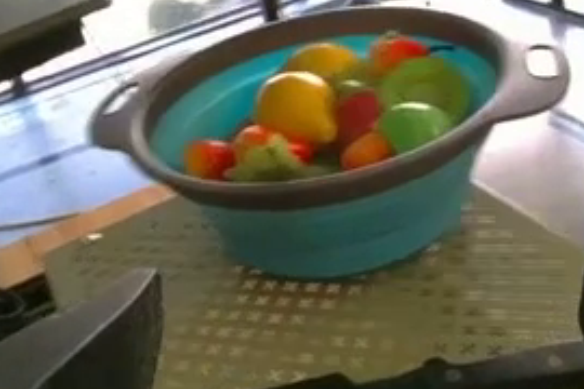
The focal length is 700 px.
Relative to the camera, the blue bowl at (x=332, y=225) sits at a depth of 30.1 cm.
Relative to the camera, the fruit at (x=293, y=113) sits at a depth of 34.5 cm.
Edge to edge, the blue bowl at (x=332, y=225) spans 18.4 cm.
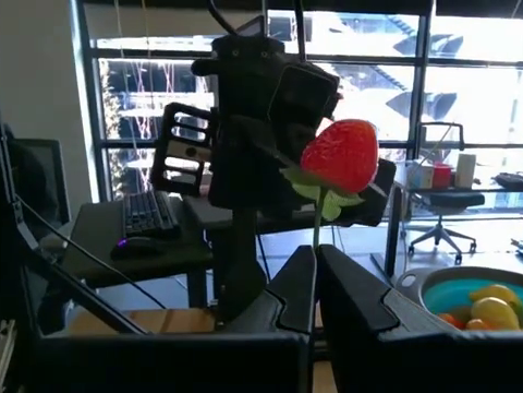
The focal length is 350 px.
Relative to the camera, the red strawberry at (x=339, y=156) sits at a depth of 10.3 cm.
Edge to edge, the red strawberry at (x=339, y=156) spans 2.0 cm.
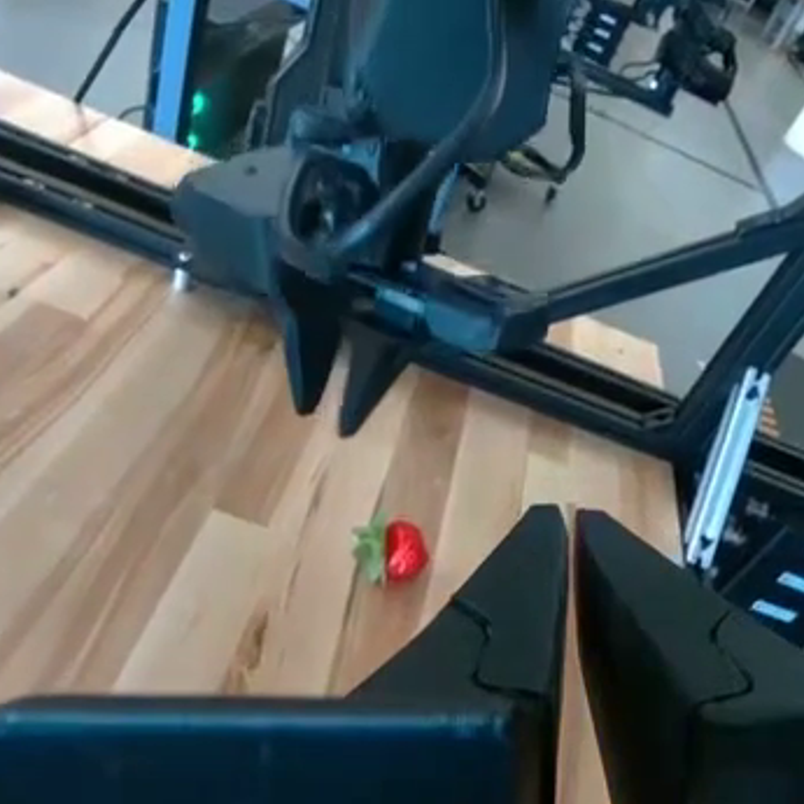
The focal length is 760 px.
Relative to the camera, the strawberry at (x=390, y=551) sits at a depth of 43.9 cm.
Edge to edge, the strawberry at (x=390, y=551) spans 4.3 cm.
